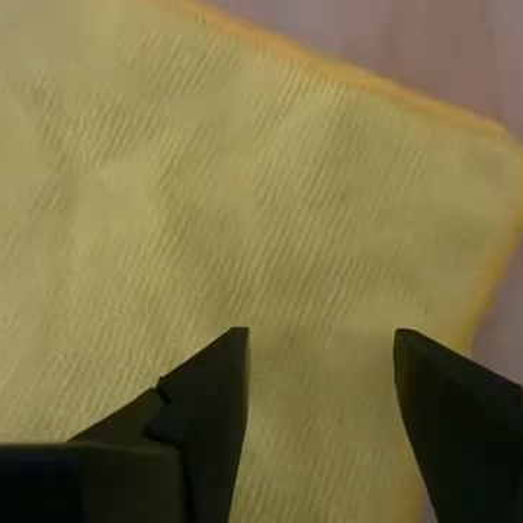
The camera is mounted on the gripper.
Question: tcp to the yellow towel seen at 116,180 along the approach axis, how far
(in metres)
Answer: The yellow towel seen at 116,180: 0.026 metres.

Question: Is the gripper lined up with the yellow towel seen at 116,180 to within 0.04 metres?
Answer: no

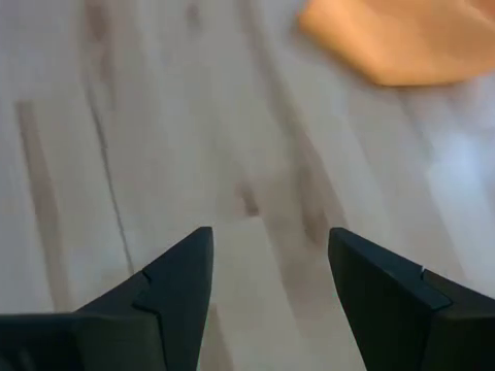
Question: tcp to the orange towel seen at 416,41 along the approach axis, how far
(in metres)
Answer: The orange towel seen at 416,41: 0.188 metres.

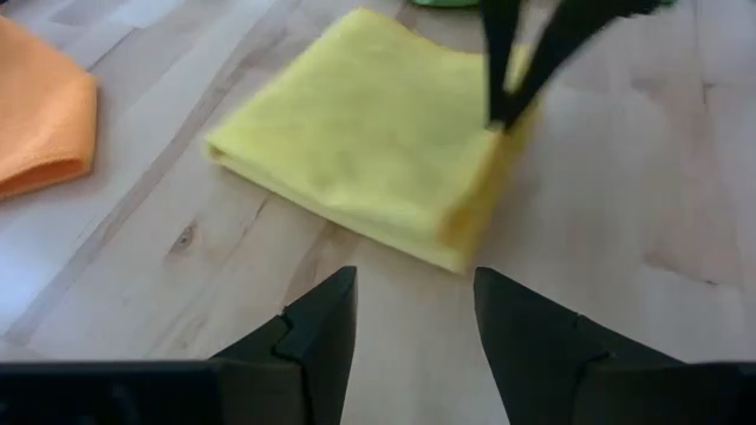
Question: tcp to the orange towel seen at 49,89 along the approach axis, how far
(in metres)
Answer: The orange towel seen at 49,89: 0.152 metres.

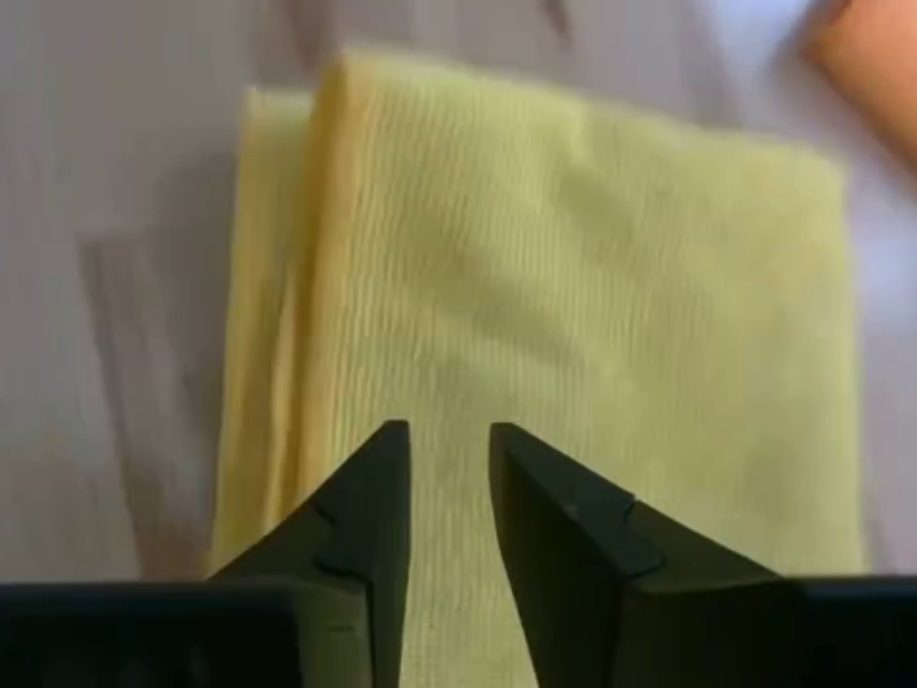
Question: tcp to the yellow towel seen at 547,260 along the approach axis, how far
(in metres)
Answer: The yellow towel seen at 547,260: 0.044 metres.

